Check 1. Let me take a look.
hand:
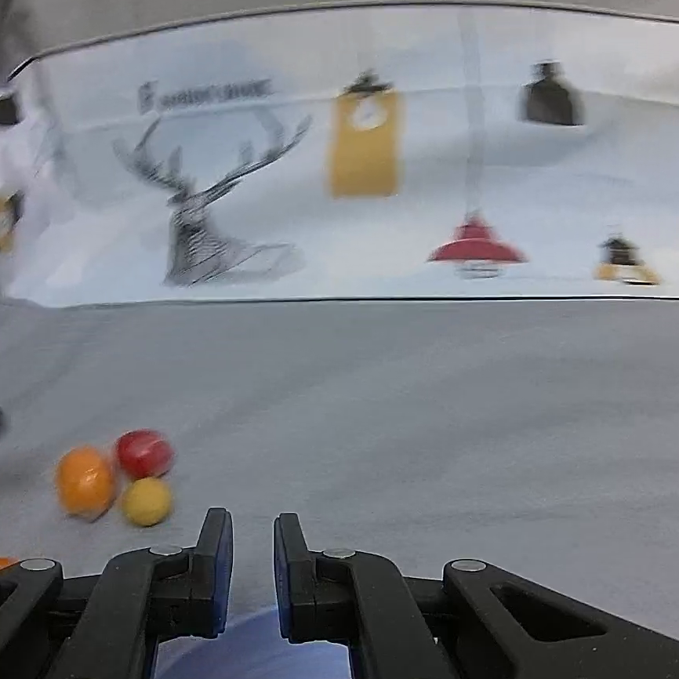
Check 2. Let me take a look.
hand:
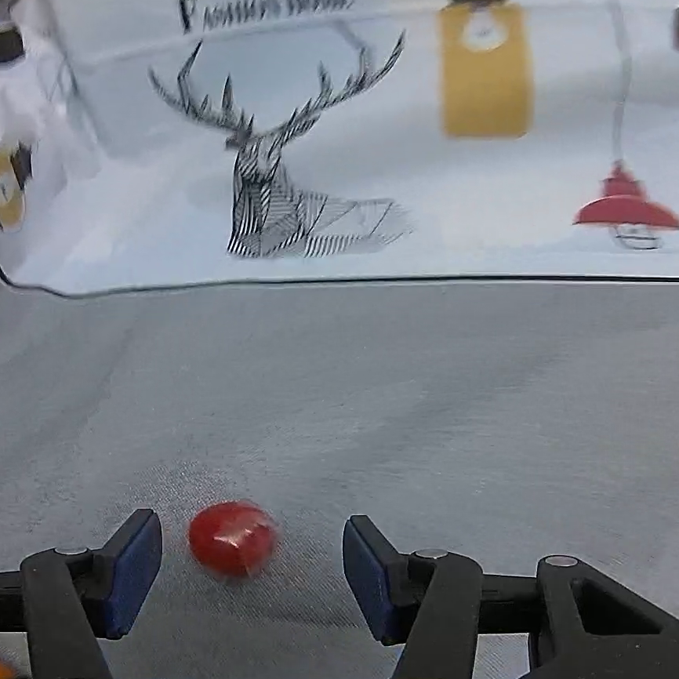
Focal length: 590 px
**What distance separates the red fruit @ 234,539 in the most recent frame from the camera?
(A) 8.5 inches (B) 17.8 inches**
(A) 8.5 inches

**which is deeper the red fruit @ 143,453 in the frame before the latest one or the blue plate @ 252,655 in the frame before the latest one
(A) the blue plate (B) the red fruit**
(B) the red fruit

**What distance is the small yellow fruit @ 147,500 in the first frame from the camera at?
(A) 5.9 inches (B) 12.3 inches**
(B) 12.3 inches

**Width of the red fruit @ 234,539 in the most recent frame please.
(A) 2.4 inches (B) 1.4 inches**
(B) 1.4 inches

